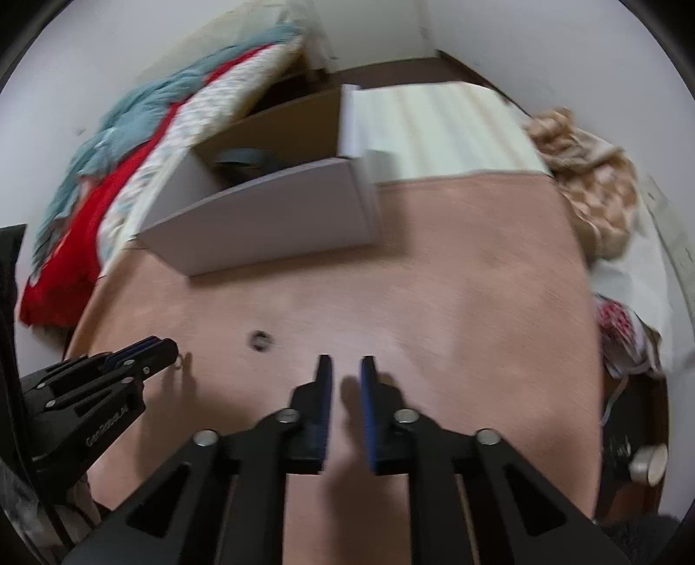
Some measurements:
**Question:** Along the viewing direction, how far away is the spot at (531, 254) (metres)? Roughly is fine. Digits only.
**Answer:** 0.14

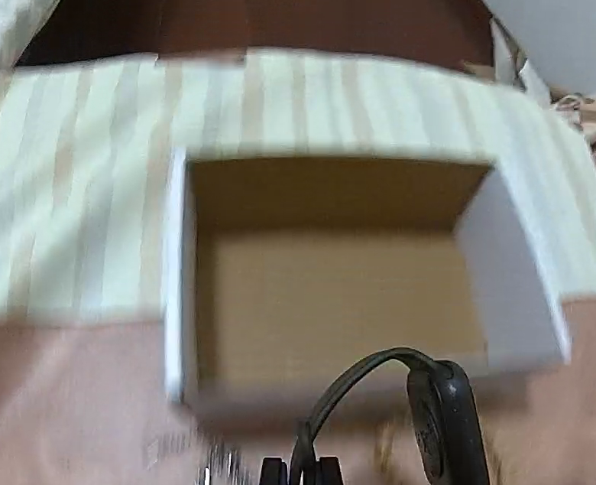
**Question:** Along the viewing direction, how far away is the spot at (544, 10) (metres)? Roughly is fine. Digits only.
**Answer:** 1.04

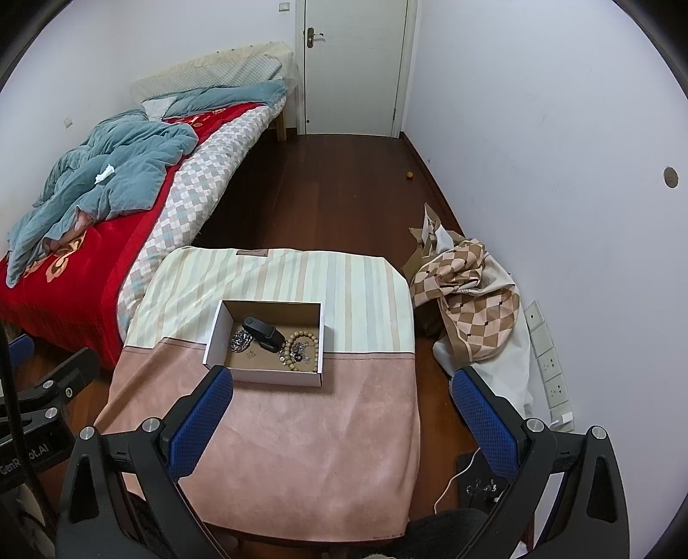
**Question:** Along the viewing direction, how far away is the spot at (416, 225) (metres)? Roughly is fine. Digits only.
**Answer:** 1.37

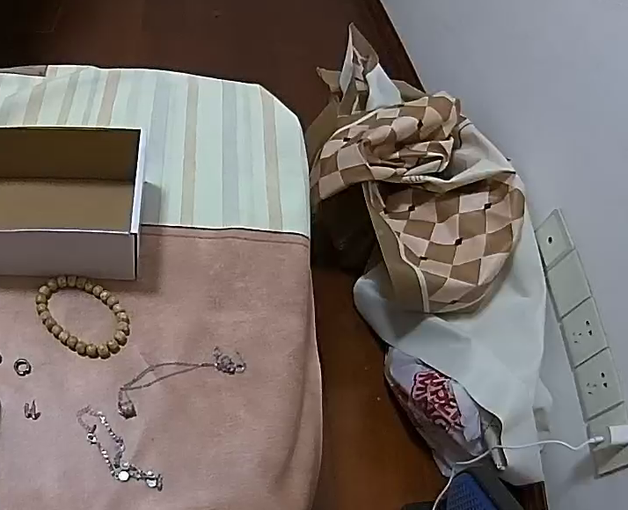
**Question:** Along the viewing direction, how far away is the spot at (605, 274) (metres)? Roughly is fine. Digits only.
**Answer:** 0.77

